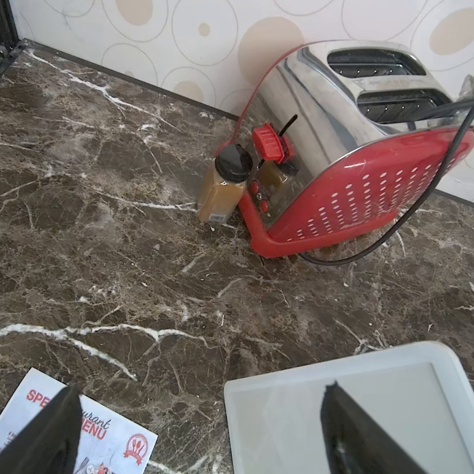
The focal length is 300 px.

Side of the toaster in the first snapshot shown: right.
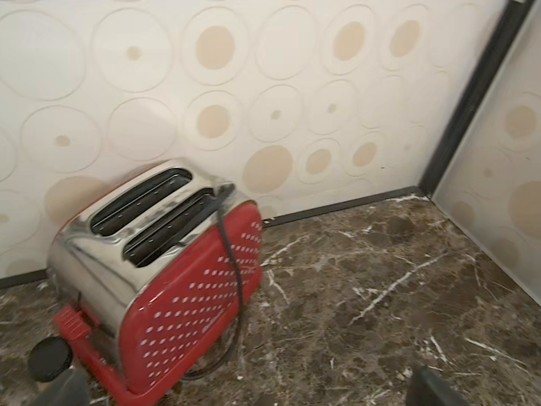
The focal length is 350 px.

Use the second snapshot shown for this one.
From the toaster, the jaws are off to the right as seen in the photo.
